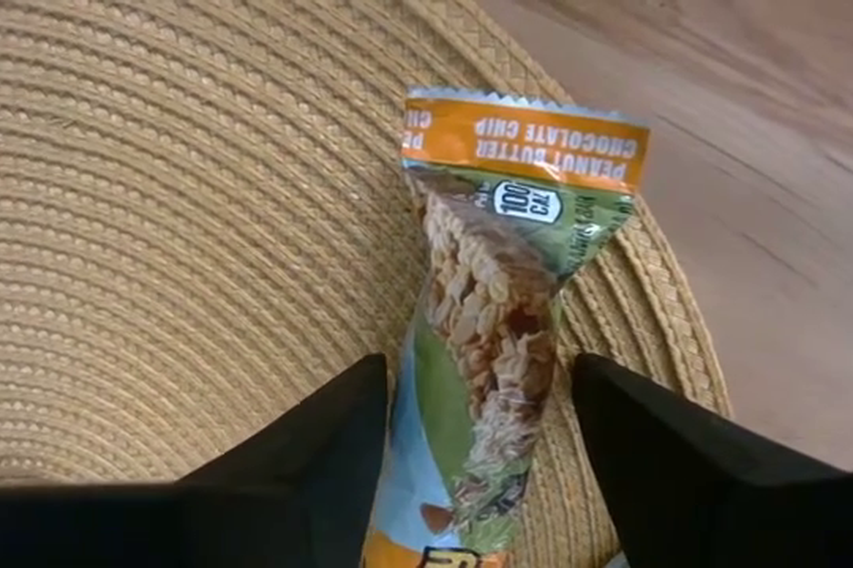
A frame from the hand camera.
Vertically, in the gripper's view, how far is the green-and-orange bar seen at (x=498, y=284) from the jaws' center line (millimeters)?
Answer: 27 up
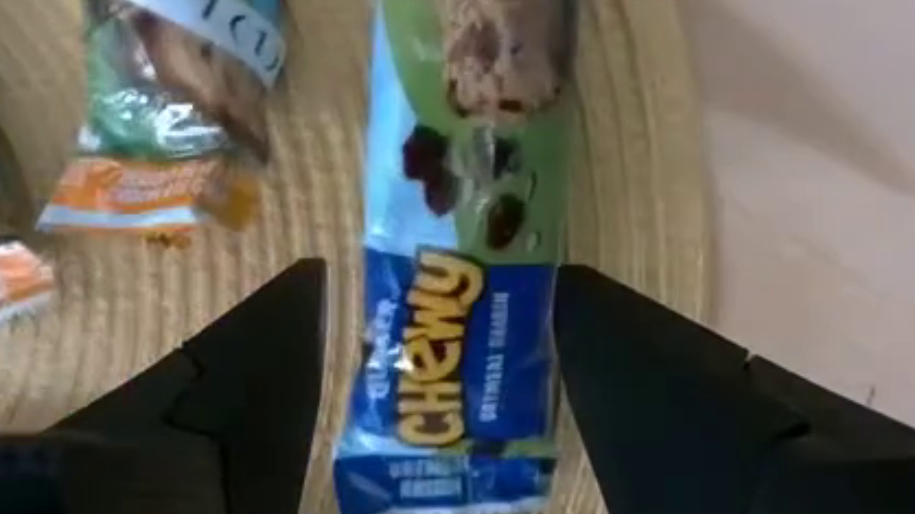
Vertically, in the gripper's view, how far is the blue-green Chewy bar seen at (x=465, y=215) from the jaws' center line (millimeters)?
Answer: 9 up
